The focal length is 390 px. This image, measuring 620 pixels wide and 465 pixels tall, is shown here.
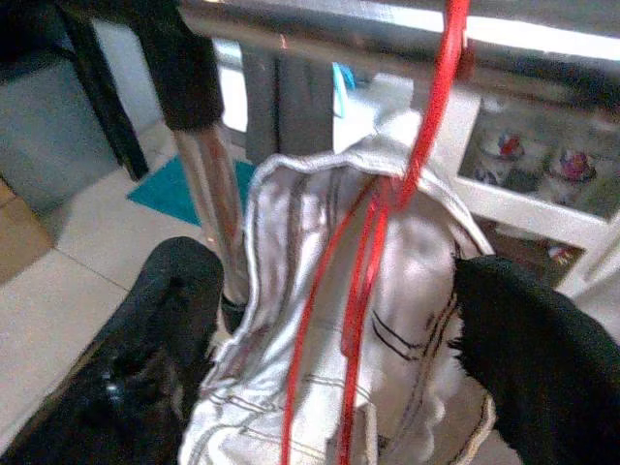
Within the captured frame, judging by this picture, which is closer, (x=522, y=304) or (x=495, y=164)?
(x=522, y=304)

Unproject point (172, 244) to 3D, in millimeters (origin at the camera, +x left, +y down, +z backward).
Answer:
(32, 4, -92)

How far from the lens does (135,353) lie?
61 mm

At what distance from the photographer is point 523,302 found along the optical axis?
0.248 feet

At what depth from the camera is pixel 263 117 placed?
99.7 cm

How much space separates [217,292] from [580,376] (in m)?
0.073

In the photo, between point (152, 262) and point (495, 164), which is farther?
point (495, 164)

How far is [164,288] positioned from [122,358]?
0.016 m

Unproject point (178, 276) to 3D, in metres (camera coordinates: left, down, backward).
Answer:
(0.027, 0.010, -0.080)

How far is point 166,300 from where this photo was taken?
0.235ft

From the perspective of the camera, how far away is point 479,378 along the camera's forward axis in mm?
92

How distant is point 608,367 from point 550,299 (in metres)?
0.015

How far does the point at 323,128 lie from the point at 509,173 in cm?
46.2

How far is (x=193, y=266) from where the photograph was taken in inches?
3.42

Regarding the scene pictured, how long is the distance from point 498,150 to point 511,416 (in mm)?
658

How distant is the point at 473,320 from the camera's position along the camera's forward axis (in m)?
0.094

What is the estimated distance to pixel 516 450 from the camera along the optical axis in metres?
0.078

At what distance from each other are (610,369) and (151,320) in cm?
7.3

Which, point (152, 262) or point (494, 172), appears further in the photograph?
point (494, 172)

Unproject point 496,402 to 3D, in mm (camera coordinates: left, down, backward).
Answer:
(-41, 38, -85)

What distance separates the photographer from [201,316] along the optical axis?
8.3 cm
